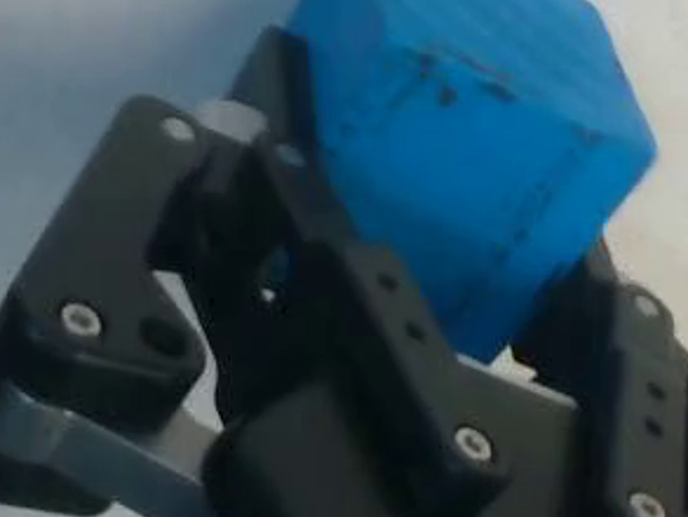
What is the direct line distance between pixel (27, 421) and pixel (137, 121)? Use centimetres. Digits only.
6.0

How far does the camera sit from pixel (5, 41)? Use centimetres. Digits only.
26.1

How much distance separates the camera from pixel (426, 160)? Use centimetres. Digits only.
21.4

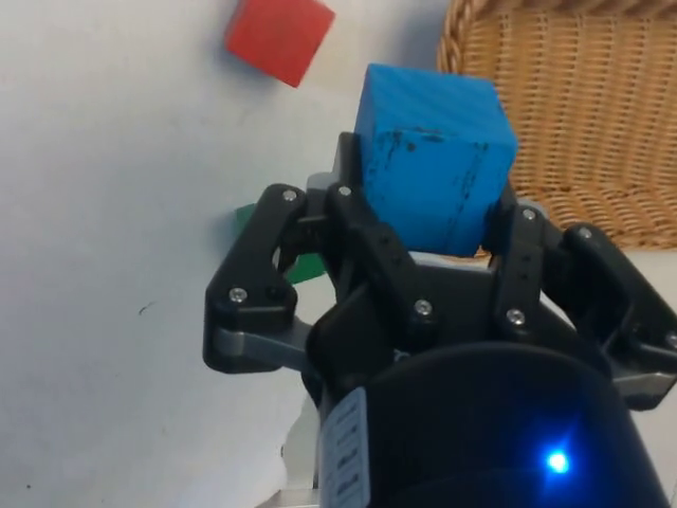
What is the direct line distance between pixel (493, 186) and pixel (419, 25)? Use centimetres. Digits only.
27.9

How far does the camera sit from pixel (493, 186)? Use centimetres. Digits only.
19.4

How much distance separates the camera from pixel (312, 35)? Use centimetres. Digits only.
38.1

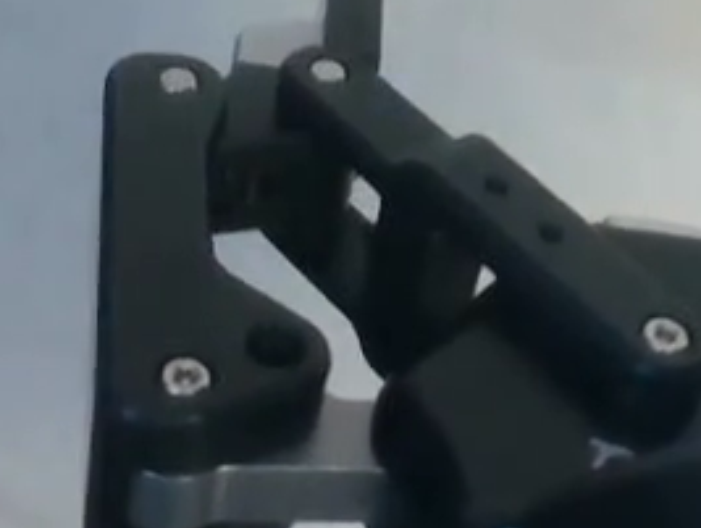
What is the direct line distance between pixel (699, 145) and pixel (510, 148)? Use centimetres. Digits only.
4.7

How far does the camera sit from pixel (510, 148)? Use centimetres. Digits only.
39.4

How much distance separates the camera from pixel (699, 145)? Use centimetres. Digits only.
38.7

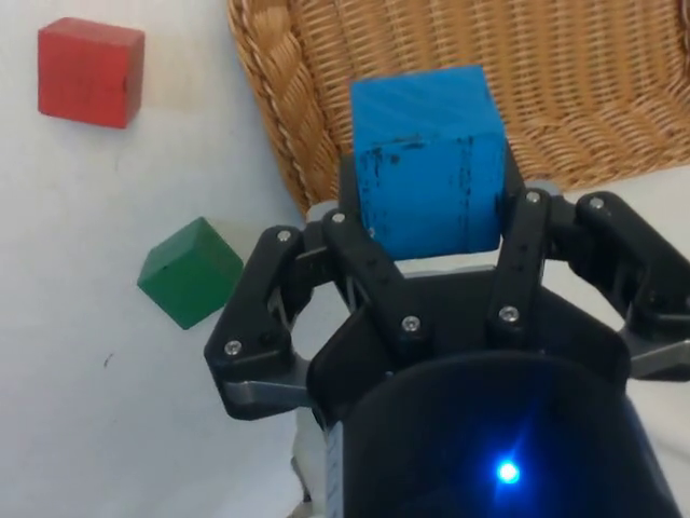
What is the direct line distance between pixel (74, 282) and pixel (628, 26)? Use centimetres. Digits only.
42.3

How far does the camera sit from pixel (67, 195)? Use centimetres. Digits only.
46.2

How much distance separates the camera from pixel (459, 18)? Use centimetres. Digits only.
40.9

